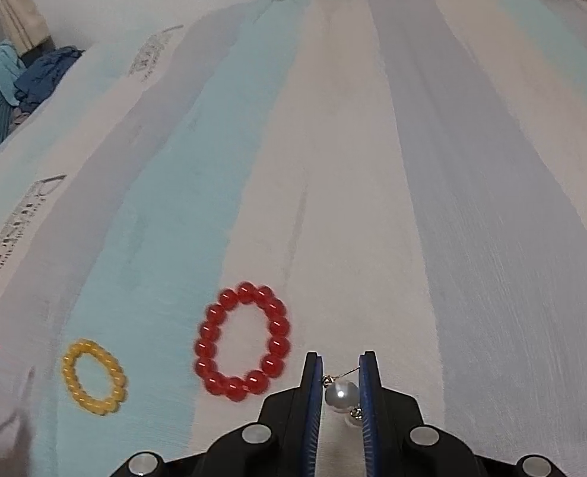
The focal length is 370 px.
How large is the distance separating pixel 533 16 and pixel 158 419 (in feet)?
3.20

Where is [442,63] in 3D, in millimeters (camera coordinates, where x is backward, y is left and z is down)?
(-479, -215, -273)

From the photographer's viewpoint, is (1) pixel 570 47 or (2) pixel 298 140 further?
(1) pixel 570 47

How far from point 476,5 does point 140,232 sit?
83.3 centimetres

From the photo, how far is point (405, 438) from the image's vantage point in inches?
2.66

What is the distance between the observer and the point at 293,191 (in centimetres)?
33.0

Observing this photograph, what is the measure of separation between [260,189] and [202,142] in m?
0.14

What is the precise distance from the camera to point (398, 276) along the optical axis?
24.0 cm

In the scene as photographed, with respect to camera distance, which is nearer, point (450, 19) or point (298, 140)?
point (298, 140)

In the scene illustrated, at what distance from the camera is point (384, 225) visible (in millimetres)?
277

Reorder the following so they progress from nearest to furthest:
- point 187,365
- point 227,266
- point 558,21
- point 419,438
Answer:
point 419,438 → point 187,365 → point 227,266 → point 558,21

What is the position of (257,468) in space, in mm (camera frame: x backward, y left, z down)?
(-66, 9, 48)

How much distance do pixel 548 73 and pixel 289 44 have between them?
45.5 cm

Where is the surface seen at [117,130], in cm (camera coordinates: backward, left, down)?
(-54.9, 30.0, -18.6)

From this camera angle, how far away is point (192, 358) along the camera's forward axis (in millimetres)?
229

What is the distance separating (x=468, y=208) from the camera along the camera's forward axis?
27.1 cm

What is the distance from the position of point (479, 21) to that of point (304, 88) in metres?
0.45

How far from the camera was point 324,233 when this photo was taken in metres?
0.28

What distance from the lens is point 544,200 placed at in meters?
0.26

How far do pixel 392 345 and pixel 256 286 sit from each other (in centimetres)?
10.6

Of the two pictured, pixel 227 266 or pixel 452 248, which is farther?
pixel 227 266

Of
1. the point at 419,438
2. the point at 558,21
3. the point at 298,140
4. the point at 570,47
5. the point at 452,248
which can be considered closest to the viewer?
the point at 419,438

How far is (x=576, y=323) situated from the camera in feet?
0.60
